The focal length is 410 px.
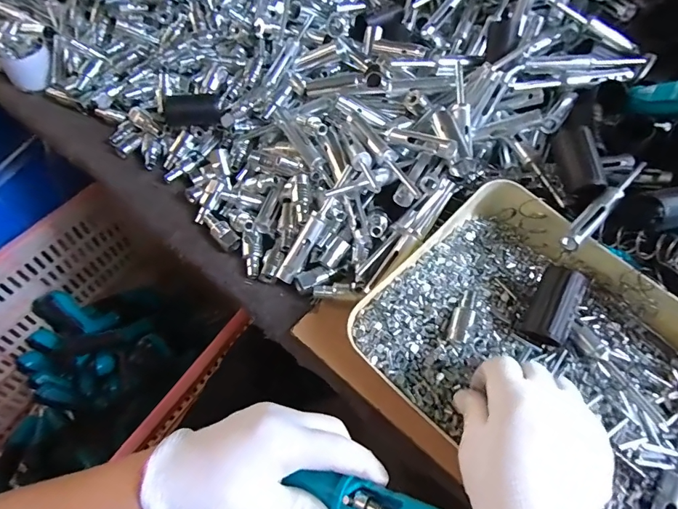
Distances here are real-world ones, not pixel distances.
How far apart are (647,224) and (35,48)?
0.77 meters

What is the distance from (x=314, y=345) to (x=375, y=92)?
0.955 feet

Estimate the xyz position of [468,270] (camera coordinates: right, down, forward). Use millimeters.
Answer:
(123, 15, 390)

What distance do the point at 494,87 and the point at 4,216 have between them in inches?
33.28

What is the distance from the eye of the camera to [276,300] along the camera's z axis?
41.6 centimetres

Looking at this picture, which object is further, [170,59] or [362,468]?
[170,59]

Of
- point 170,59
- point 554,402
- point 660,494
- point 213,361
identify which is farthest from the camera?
point 213,361

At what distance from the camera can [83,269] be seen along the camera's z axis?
2.884 feet

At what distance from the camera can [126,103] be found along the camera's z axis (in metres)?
0.54

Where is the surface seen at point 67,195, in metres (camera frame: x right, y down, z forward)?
(-0.541, -0.118, 0.817)

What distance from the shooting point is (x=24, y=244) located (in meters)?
0.73

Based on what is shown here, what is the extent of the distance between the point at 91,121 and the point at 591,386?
2.140 ft

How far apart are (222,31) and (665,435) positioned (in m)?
0.64

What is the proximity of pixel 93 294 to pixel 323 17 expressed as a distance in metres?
0.77

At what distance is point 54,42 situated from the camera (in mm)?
574

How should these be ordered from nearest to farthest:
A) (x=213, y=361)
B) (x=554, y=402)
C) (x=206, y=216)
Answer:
(x=554, y=402)
(x=206, y=216)
(x=213, y=361)

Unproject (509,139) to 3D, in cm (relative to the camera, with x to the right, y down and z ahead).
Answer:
(18.1, -12.2, 43.5)

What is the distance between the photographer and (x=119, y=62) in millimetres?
543

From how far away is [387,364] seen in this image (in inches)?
13.16

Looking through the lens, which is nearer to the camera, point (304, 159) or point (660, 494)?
point (660, 494)

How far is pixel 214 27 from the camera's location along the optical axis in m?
0.55

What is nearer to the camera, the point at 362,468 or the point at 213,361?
the point at 362,468

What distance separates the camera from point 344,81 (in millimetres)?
485
